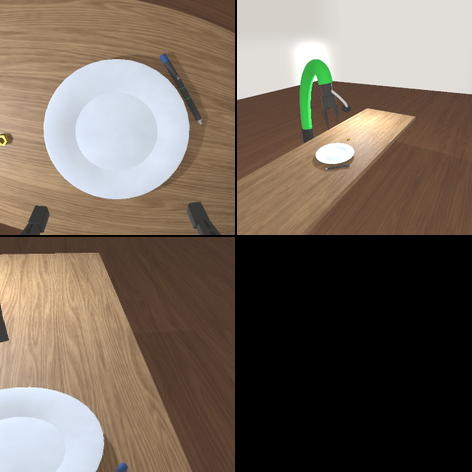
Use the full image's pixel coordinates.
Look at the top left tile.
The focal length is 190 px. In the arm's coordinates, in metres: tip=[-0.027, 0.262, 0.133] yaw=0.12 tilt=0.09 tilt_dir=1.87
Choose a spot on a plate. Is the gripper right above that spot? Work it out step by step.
Plate: pixel (116, 129)
Going straight down, the gripper lands at: (118, 130)
Gap right in the picture ≈ -0.003 m
Gap up in the picture ≈ 0.001 m
Picture right, in the arm's axes = (cos(yaw), sin(yaw)) = (cos(0.12), sin(0.12)) = (0.993, 0.120)
Picture up, in the arm's axes = (-sin(yaw), cos(yaw)) = (-0.120, 0.993)
Move = gap right * picture right + gap up * picture up = -0.003 * (0.993, 0.120) + 0.001 * (-0.120, 0.993) = (-0.003, 0.001) m
Target = tip + move = (-0.027, 0.262) + (-0.003, 0.001) = (-0.030, 0.263) m
Length of the move = sqrt((-0.003)^2 + 0.001^2) = 0.003 m
Lined up (within 0.02 m)? 0.003 < 0.02, so yes
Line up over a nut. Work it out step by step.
Nut: pixel (5, 138)
Going straight down, the gripper lands at: (118, 130)
Gap right in the picture ≈ -0.204 m
Gap up in the picture ≈ -0.007 m
Picture right, in the arm's axes = (cos(yaw), sin(yaw)) = (cos(0.12), sin(0.12)) = (0.993, 0.120)
Picture up, in the arm's axes = (-sin(yaw), cos(yaw)) = (-0.120, 0.993)
Move = gap right * picture right + gap up * picture up = -0.204 * (0.993, 0.120) + (-0.007) * (-0.120, 0.993) = (-0.202, -0.031) m
Target = tip + move = (-0.027, 0.262) + (-0.202, -0.031) = (-0.229, 0.231) m
Length of the move = sqrt((-0.202)^2 + (-0.031)^2) = 0.204 m
Lined up already (within 0.02 m)? 0.204 >= 0.02, so no
